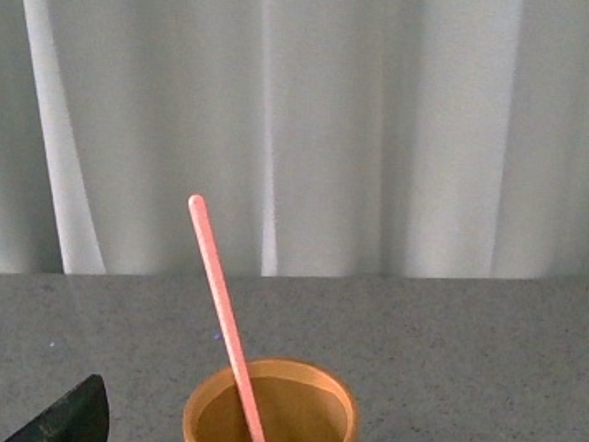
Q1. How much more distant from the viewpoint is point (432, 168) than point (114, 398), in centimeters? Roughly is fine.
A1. 9

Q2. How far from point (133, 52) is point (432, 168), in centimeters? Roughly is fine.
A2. 28

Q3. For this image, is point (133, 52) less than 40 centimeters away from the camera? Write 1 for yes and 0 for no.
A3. 0

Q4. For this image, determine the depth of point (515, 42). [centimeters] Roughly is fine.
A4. 53

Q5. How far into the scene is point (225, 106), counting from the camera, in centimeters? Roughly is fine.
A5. 60

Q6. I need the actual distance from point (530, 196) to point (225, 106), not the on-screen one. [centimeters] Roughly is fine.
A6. 29

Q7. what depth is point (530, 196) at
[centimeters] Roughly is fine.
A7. 61

